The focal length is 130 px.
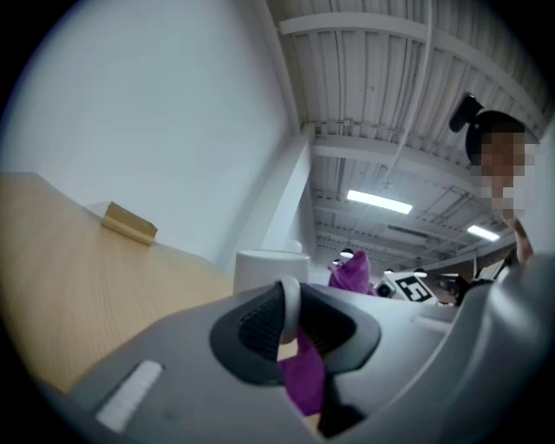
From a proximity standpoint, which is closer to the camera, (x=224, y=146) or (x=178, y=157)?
(x=178, y=157)

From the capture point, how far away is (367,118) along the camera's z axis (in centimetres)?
127.2

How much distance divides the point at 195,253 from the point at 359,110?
2.275 m

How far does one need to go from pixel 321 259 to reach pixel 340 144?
398.8 centimetres

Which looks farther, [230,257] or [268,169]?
[268,169]

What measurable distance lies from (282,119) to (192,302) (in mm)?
1701

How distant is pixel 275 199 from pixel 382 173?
2065 mm

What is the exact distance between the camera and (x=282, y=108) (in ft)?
3.962

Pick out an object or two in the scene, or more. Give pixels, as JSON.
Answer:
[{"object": "handle", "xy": [292, 299]}]

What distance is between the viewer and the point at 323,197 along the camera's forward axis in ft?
10.686

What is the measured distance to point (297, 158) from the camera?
1.360 meters

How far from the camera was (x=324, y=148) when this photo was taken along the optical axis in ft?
5.492

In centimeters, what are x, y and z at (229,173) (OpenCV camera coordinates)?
(-40.0, -34.0, 87.0)

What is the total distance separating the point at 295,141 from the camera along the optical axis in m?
1.505

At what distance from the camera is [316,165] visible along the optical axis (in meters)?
2.402

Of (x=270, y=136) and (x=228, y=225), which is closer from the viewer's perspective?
(x=228, y=225)

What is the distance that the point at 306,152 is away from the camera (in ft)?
5.111

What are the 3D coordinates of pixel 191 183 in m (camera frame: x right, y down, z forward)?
(-0.532, -0.208, 0.635)
